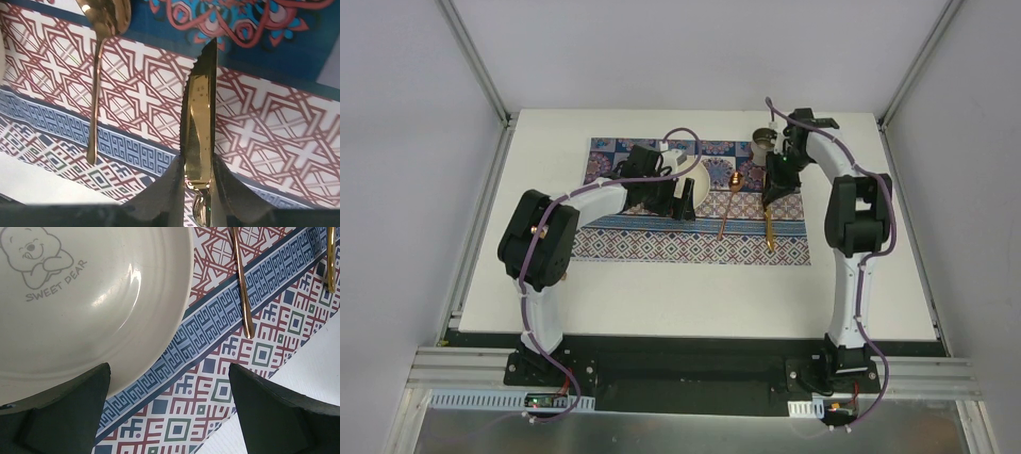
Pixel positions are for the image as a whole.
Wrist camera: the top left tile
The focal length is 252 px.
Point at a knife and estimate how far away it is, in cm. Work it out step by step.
Pixel: (201, 134)
Endpoints: (179, 132), (214, 134)
Apparent size = √((214 − 179)² + (134 − 132)²) = 35 px
True size ≈ 1.8 cm
Distance = focal length × true size / apparent size = 252 × 1.8 / 35 = 13.0 cm
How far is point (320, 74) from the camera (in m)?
0.122
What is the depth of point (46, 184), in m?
0.361
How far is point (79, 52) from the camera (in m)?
0.168
